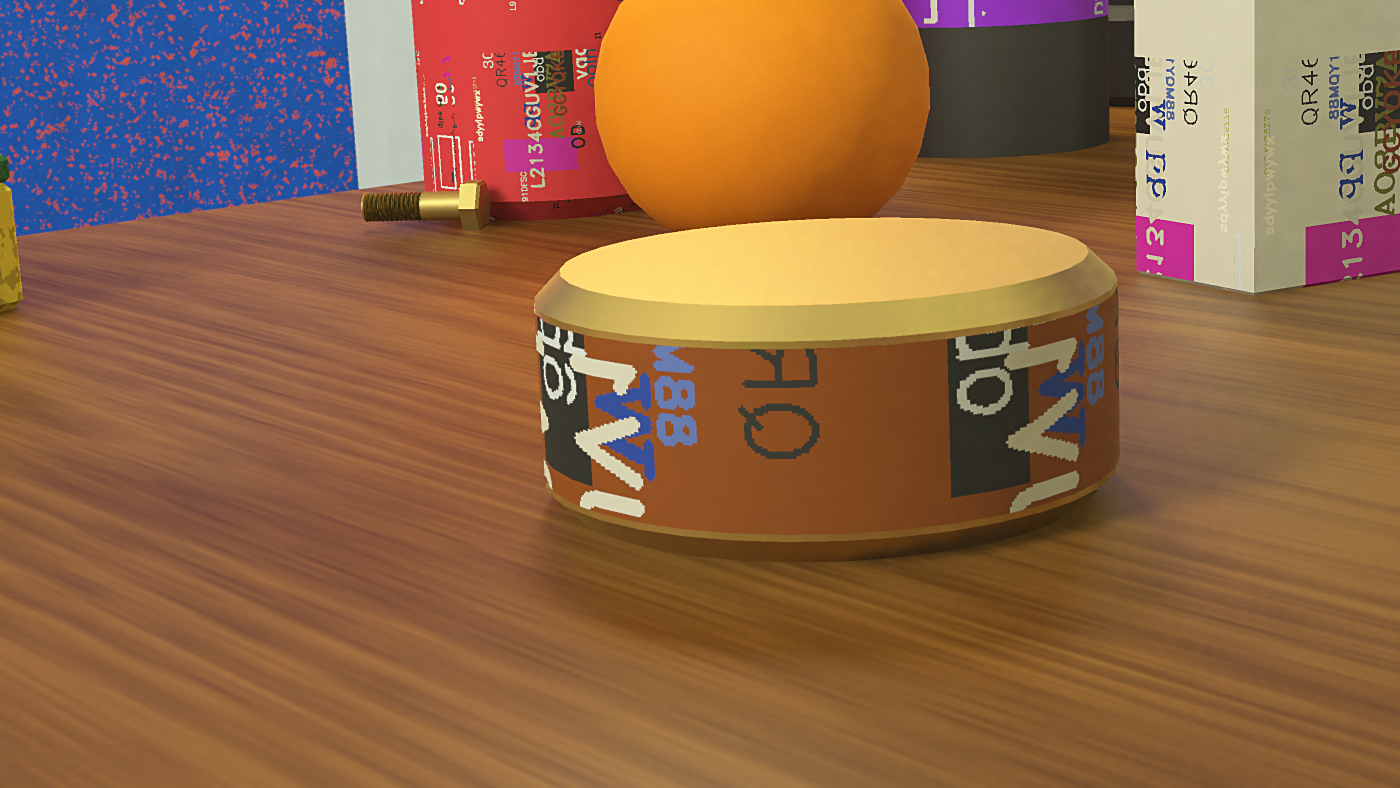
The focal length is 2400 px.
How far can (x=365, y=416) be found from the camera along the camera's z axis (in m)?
0.42

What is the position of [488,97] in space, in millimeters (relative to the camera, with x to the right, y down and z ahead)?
(-56, -79, 642)

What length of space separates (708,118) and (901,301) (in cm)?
23.4

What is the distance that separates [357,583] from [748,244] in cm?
8.4

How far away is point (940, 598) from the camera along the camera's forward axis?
0.996ft

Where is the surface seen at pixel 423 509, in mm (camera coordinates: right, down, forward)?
(-41, 17, 359)

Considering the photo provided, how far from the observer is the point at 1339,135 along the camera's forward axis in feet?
1.63

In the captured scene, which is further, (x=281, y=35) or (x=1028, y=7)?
(x=281, y=35)

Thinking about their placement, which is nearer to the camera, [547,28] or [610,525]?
[610,525]

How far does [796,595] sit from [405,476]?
0.09 m

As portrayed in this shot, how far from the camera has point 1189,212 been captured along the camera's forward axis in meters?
0.51

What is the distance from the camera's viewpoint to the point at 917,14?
73.8 cm

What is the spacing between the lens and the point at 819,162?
0.55 metres

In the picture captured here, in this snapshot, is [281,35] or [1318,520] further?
[281,35]

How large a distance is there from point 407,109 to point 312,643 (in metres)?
1.74

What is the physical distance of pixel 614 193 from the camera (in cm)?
64.9

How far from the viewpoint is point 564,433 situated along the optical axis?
33.8 centimetres

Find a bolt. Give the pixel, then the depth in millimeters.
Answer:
[432,205], 640 millimeters
